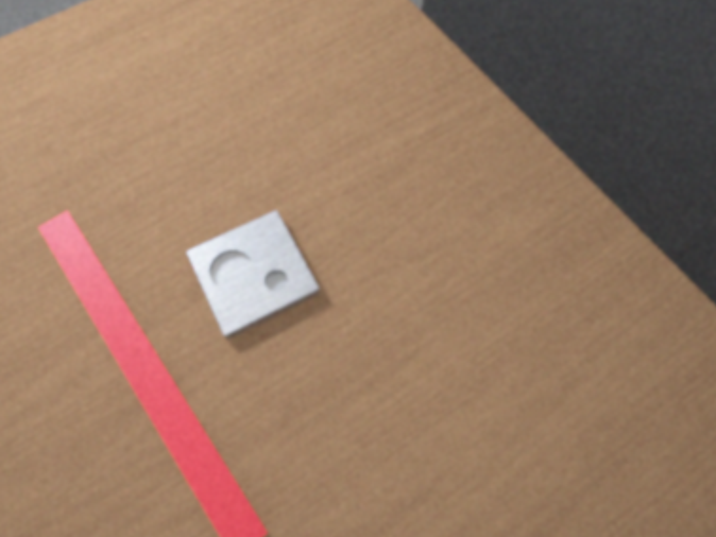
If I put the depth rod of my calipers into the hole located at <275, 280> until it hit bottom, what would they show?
0.3 inches
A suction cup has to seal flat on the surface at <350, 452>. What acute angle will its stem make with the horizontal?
90 deg
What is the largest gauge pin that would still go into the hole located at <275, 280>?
0.6 inches
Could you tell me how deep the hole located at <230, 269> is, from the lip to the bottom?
0.2 inches
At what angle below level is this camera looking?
67 deg
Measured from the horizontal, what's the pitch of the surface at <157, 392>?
0 deg
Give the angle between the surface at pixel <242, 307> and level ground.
0 deg
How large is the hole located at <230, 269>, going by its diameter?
1.2 inches
